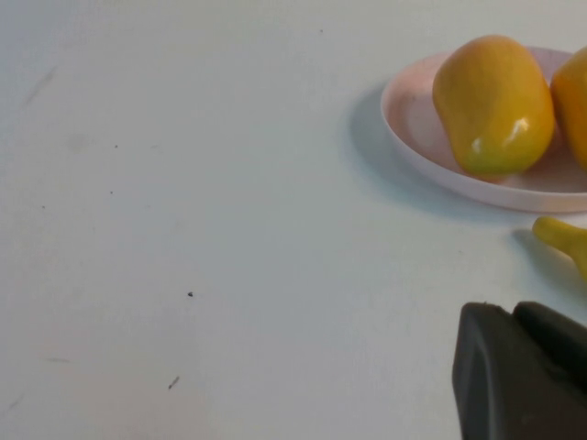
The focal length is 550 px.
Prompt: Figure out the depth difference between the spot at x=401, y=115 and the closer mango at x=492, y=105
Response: 7.6 cm

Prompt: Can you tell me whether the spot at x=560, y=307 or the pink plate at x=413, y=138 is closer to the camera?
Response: the spot at x=560, y=307

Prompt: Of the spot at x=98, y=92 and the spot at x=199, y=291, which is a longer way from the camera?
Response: the spot at x=98, y=92

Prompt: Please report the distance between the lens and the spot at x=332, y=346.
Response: 26.2 cm

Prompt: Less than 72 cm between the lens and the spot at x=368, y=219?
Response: yes

